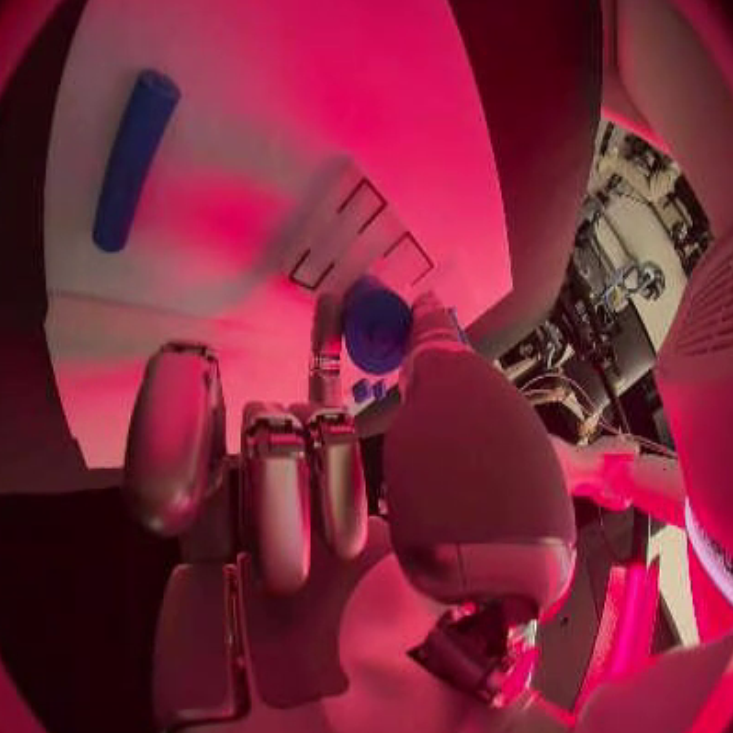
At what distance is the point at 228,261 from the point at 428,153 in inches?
4.39

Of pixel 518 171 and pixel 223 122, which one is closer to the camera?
pixel 223 122

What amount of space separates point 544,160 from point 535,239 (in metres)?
0.103

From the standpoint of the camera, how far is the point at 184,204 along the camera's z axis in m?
0.077

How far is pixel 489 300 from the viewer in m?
0.299

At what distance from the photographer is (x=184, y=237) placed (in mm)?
87

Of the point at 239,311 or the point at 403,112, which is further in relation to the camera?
the point at 239,311

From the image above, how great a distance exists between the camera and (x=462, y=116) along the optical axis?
9.7 centimetres

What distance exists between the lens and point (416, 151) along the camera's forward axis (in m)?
0.106

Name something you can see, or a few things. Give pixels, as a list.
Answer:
- board (259, 87)

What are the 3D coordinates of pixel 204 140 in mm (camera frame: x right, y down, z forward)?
(-58, -66, 64)

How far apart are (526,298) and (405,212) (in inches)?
13.44

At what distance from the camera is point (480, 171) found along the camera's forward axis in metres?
0.130

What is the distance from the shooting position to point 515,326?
1.553 feet

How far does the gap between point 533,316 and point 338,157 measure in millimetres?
564

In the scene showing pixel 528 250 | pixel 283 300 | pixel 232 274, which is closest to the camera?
pixel 232 274

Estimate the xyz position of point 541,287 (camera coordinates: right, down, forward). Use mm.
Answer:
(300, -111, 358)

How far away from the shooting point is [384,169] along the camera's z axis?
109 mm
